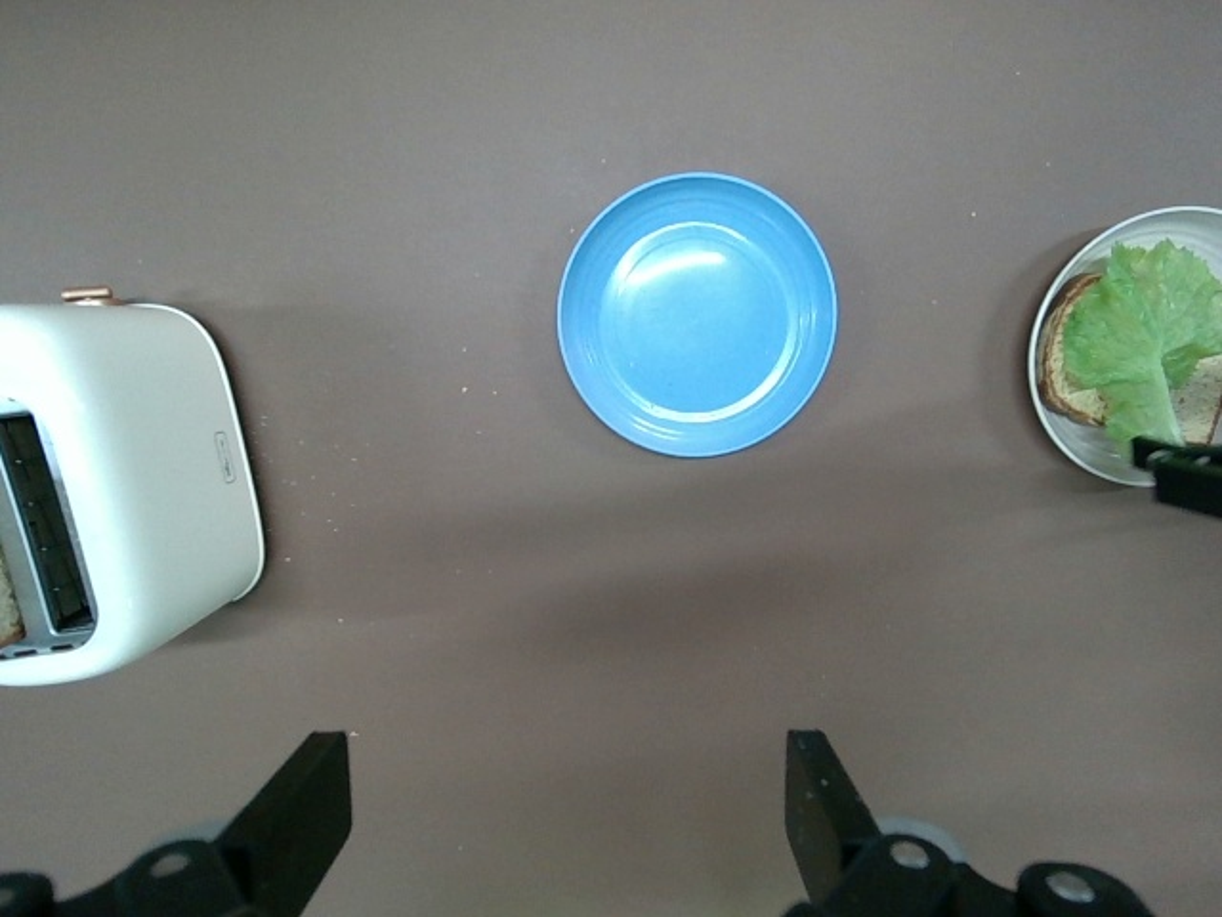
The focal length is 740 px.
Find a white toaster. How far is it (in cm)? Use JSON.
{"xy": [128, 511], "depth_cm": 43.0}
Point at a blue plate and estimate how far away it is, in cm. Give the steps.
Pixel: (697, 287)
Endpoints: (696, 174), (696, 455)
Apparent size = 455 − 174 = 281 px
True size ≈ 19.8 cm
Distance from the camera = focal length × true size / apparent size = 740 × 19.8 / 281 = 52.1 cm
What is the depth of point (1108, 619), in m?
0.585
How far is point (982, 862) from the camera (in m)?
0.626
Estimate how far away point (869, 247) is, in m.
0.536
